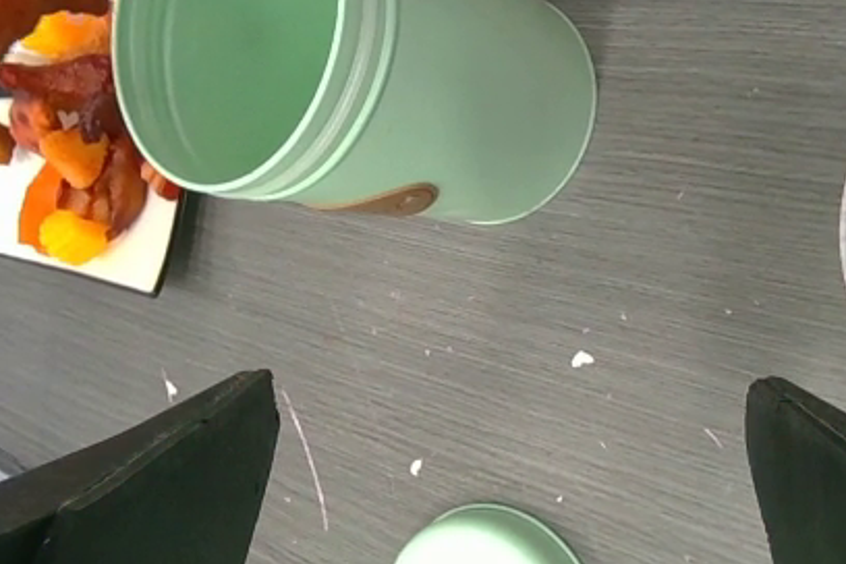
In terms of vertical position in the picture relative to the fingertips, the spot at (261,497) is further down.
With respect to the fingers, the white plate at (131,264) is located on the left.
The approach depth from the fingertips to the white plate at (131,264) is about 24.1 centimeters.
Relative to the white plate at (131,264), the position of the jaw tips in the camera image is lower.
